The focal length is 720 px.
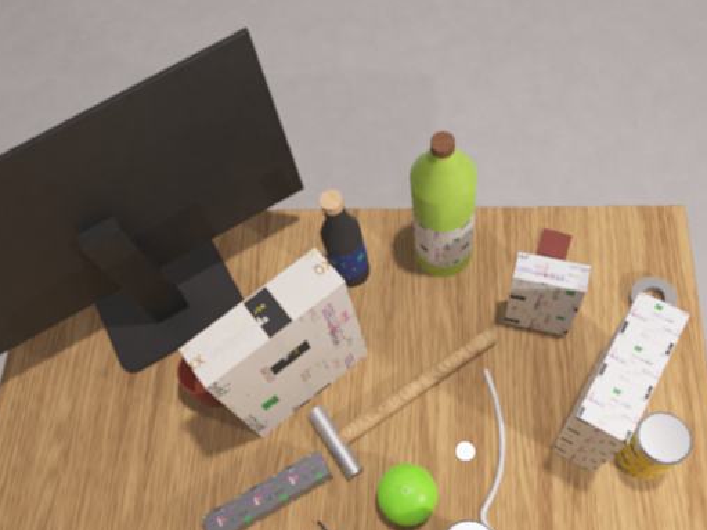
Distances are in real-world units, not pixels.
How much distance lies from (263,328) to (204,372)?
84 mm

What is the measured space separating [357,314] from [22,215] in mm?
507

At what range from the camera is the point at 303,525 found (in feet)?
3.301

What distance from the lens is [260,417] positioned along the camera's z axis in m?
0.996

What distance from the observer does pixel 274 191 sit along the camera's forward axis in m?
1.070

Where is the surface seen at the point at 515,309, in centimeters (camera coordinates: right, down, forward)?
(23.3, 6.4, 103.7)

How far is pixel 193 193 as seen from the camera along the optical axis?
974 mm

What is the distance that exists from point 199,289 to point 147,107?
42.1cm

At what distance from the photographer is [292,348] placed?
0.891 meters

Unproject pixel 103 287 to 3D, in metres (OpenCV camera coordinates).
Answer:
(-0.365, 0.032, 1.042)

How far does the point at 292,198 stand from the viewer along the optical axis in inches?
85.17

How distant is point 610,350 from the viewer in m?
0.843

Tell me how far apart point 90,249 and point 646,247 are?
81.6 centimetres

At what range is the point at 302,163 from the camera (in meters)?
2.211

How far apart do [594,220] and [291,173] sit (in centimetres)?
48.7

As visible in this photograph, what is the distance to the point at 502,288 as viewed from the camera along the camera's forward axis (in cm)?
111.8

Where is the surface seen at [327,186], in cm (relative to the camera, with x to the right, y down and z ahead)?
(-8.0, -23.7, 216.7)
